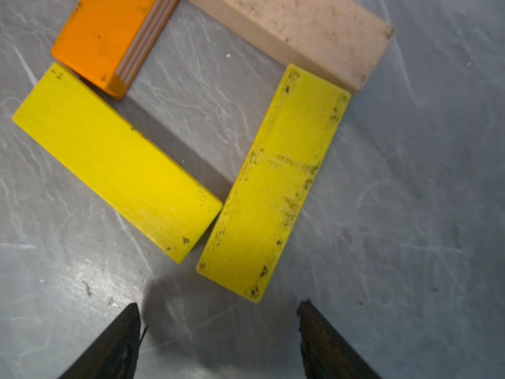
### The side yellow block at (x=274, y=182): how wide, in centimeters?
around 2.9 cm

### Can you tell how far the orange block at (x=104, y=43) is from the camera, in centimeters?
around 9.1 cm

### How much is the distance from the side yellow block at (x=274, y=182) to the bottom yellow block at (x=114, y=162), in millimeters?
around 66 mm

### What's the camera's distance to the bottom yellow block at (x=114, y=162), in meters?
around 0.089 m

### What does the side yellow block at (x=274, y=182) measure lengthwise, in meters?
around 0.088 m

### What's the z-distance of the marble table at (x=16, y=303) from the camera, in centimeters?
around 10.2 cm

